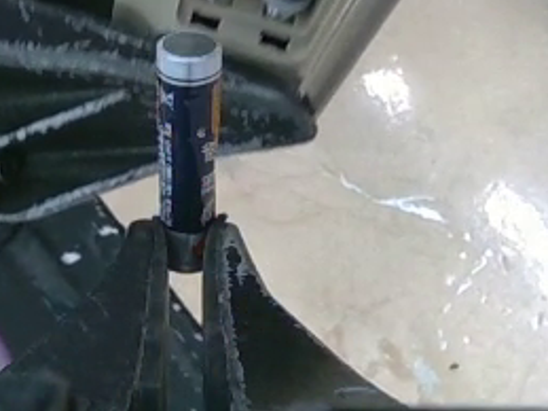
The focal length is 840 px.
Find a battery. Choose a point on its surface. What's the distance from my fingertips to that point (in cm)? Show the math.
Where the fingertips would meet: at (188, 240), depth ≈ 14.9 cm
Battery: at (187, 54), depth ≈ 12.1 cm
Ahead = object depth - fingertip depth = 12.1 - 14.9 = -2.8 cm
Right of the fingertips ≈ 0.0 cm
Down from the fingertips ≈ -3.0 cm
Total distance = √(ahead² + right² + down²) = √((-2.8)² + 0.0² + (-3.0)²) = 4.1 cm
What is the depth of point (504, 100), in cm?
31.6
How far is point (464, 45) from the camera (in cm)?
32.2
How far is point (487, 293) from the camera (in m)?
0.33
